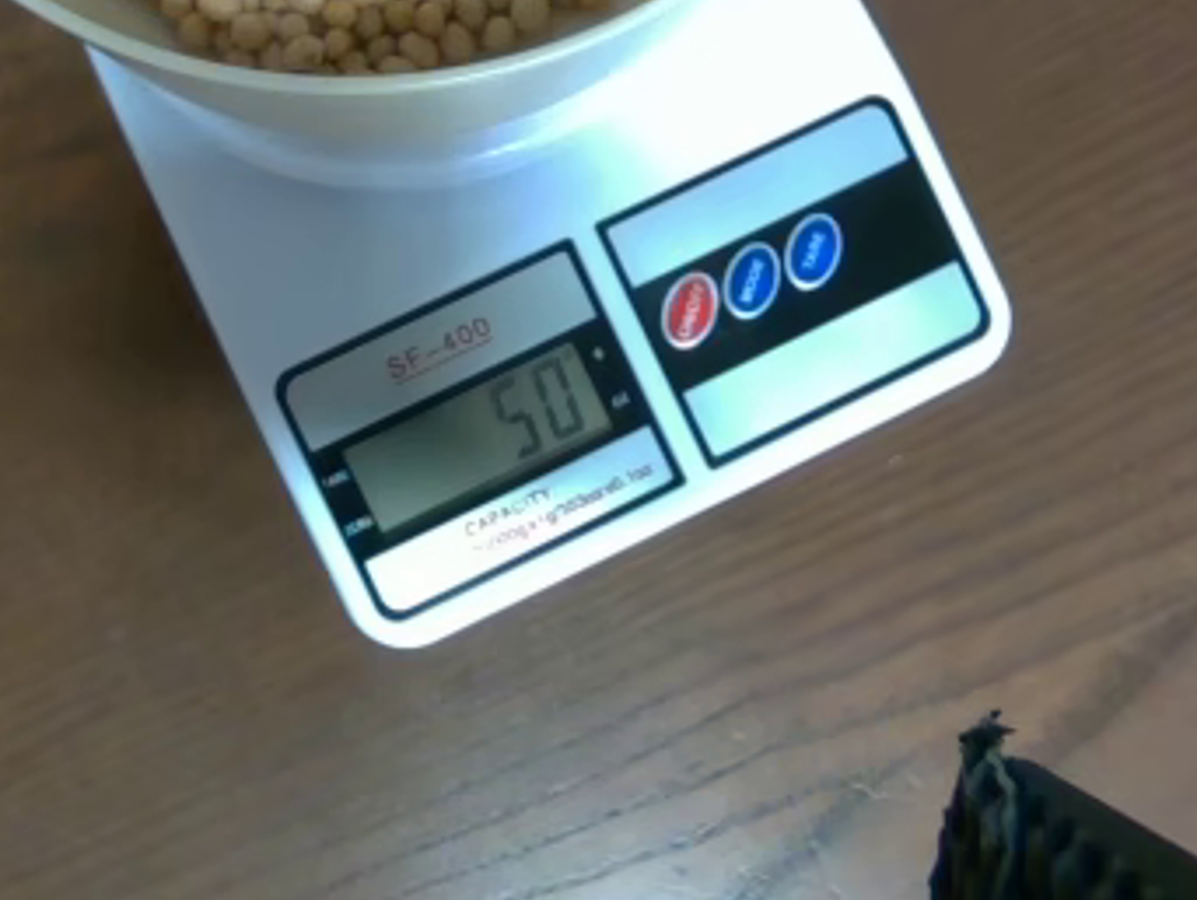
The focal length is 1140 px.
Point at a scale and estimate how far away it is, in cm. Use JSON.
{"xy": [561, 323], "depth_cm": 23.2}
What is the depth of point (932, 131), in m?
0.257
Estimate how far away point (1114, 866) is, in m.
0.079
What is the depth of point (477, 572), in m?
0.230
